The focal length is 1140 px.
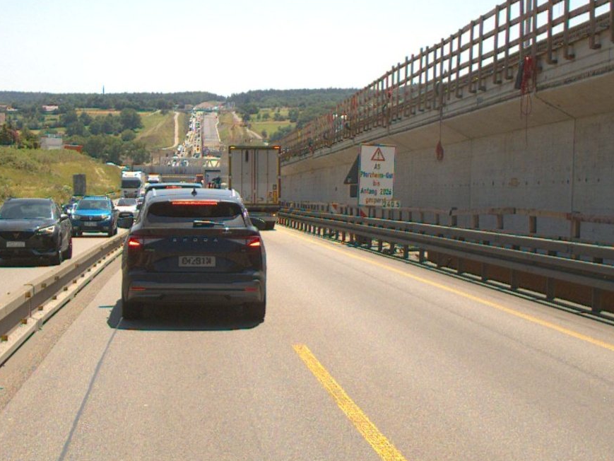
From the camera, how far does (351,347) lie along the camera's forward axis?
11.8 m

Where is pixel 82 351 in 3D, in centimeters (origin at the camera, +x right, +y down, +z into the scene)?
(-223, 115, 1119)

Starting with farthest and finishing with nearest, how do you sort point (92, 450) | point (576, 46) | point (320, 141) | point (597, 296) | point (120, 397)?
1. point (320, 141)
2. point (576, 46)
3. point (597, 296)
4. point (120, 397)
5. point (92, 450)

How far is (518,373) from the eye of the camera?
34.2ft

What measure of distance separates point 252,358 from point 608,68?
14.6 metres

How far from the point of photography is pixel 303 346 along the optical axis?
11.9 metres

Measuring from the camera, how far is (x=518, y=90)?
29314 millimetres

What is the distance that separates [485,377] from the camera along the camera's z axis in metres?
10.1

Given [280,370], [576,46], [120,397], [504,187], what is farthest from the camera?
[504,187]

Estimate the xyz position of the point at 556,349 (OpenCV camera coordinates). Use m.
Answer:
(2.56, 1.17, 12.13)

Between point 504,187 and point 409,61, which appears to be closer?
point 504,187

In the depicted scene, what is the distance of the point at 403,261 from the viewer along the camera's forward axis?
27.3 meters

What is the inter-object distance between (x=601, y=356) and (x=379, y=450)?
16.8ft

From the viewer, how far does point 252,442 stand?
23.7 ft

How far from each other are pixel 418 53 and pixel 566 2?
15881 millimetres

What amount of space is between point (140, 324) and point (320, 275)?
9206 millimetres

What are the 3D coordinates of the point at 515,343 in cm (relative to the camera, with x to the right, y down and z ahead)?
(219, 115, 1238)

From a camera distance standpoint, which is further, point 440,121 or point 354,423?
point 440,121

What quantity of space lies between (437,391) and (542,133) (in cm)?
2224

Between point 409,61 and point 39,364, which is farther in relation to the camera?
point 409,61

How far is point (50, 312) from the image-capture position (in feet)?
45.5

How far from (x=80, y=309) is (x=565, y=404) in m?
8.23

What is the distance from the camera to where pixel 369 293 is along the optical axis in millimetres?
18249
